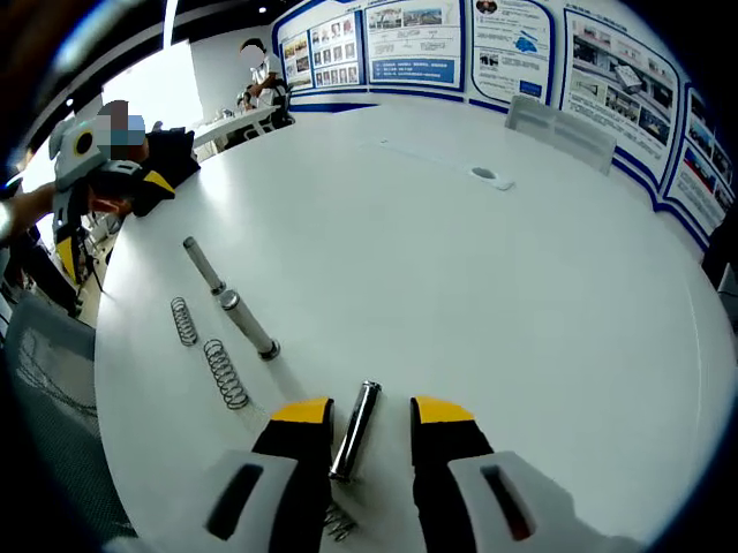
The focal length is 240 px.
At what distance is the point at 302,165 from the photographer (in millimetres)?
365

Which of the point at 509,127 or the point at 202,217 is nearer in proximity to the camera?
the point at 202,217

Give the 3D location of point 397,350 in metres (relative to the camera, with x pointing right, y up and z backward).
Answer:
(0.015, -0.041, -0.148)

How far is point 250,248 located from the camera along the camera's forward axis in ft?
0.734

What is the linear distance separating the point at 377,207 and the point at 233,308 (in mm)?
193

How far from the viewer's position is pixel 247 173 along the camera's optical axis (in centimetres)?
37.8

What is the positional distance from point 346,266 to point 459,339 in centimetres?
10.5

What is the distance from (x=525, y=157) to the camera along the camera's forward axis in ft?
1.360

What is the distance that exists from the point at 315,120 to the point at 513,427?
2.968 feet

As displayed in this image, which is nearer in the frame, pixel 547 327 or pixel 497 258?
pixel 547 327

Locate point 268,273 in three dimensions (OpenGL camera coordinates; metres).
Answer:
(-0.092, 0.010, -0.199)

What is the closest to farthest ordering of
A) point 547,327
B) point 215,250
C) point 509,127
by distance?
point 547,327
point 215,250
point 509,127

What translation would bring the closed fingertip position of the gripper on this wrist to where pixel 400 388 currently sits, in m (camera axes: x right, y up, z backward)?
(0.012, 0.002, -0.006)

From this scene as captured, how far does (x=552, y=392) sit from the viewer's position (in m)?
0.117

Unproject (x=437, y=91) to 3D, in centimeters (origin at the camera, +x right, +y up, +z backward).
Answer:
(59.1, 178.5, -165.9)

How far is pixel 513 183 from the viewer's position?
30.7cm

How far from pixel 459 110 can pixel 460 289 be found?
7.417 feet

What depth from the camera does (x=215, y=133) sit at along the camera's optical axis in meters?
1.376

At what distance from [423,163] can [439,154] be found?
6.1 centimetres

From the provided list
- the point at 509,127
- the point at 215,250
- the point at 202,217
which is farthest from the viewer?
the point at 509,127

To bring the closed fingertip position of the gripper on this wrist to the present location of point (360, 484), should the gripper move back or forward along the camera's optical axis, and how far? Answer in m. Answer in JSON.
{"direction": "back", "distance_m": 0.030}

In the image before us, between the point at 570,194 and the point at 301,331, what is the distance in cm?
47.0

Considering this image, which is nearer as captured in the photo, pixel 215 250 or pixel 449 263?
pixel 449 263

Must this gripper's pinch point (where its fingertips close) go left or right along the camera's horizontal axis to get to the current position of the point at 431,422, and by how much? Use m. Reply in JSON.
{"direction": "right", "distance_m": 0.019}

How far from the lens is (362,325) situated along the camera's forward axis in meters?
0.161

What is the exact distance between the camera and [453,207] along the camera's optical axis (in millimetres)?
254

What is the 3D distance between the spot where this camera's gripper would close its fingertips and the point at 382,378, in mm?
13
